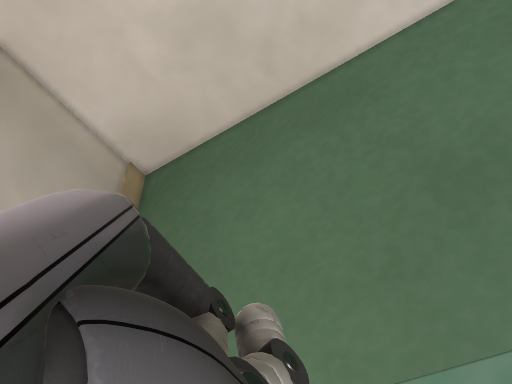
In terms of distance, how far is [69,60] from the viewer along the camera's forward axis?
206.4 centimetres

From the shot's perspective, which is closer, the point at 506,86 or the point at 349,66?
the point at 506,86

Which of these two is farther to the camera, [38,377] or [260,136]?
[260,136]

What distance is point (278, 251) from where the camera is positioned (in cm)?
157.5

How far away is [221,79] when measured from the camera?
7.053ft

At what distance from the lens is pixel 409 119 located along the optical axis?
162.4 cm

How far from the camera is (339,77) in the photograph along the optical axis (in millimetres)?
2054

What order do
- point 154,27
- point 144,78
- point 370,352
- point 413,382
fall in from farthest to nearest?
point 144,78 > point 154,27 > point 370,352 > point 413,382

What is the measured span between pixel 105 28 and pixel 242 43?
1.948 feet

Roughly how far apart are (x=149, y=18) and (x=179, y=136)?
61.7cm

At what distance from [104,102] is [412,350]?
1771 millimetres

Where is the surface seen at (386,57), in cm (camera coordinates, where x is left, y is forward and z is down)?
(-55.6, 194.6, -57.3)

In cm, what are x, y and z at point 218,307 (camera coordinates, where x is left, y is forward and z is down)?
(1.2, 14.5, 3.7)

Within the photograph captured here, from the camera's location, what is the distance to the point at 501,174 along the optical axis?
1274mm

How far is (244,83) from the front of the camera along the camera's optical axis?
2167 millimetres

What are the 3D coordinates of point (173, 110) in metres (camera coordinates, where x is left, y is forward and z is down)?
(0.407, 2.256, -0.402)

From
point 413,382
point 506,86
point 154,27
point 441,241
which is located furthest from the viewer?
point 154,27

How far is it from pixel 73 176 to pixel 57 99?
1.370 ft

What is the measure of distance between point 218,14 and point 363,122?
77.5 cm

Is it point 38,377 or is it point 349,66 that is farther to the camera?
point 349,66

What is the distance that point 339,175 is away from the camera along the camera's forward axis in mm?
1645

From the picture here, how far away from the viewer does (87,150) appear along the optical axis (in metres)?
2.222

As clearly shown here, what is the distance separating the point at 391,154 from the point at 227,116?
3.206ft
